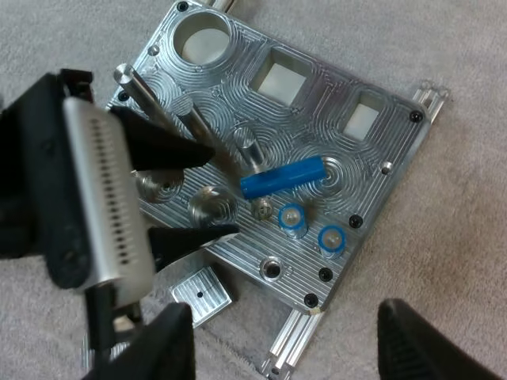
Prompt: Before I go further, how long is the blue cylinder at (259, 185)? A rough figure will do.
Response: 6 centimeters

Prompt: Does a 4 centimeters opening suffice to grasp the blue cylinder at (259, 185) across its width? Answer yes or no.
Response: yes

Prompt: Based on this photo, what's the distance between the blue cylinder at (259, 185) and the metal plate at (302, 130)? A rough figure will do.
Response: 6 centimeters

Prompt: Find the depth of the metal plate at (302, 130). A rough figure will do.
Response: 39 centimeters

